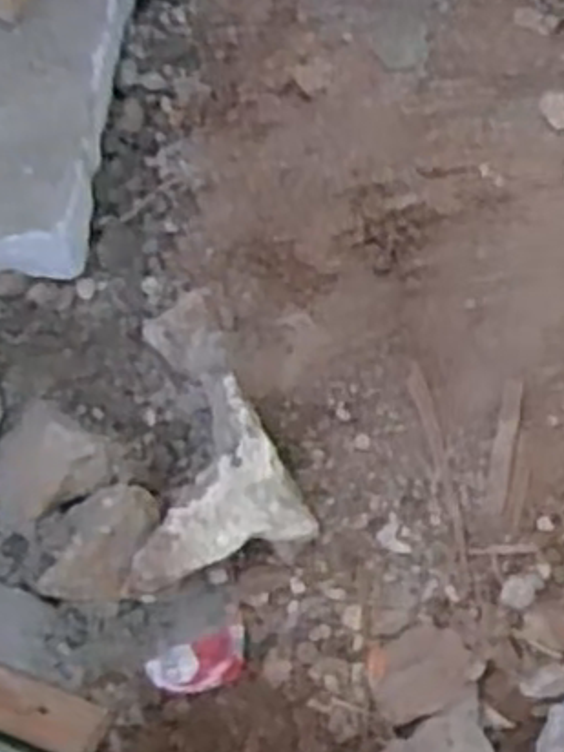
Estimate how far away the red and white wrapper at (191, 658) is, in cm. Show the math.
Edges: (148, 679), (245, 635)
Actual span ≈ 7.6 cm
Apparent span = sqrt((245 - 148)^2 + (679 - 635)^2) = 107 px
Focal length ≈ 1210 px
Distance from the camera = focal length * actual span / apparent span = 1210 * 7.6 / 107 = 85.9 cm
